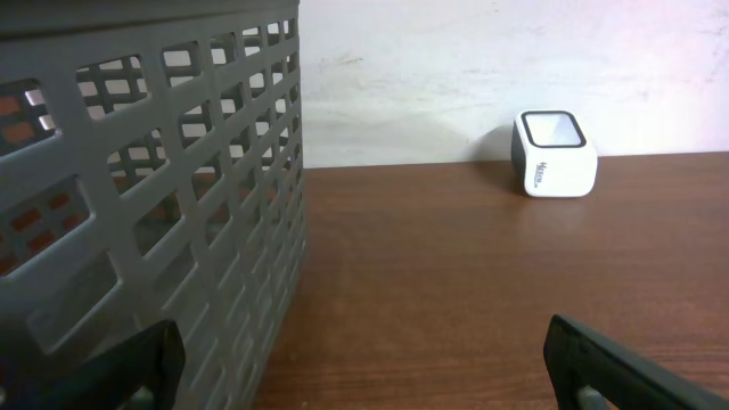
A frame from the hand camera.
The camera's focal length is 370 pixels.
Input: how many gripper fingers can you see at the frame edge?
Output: two
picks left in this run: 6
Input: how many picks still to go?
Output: 6 picks
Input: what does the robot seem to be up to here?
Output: It looks like a tabletop pick-and-place setup with an open, empty gripper, though the exact task isn't clear.
Input: If you measured from the camera, would the scanner at 554,153 or the spot at 611,371 be closer? Reply in plain English.
Output: Of the scanner at 554,153 and the spot at 611,371, the lower depth value goes to the spot at 611,371.
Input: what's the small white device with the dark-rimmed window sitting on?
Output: the brown wooden tabletop
Input: I'm wondering how far the spot at 633,304 is from the scanner at 554,153. I need it in millimetres. Reply in plain English.
Output: The direct distance between the scanner at 554,153 and the spot at 633,304 works out to 215 millimeters.
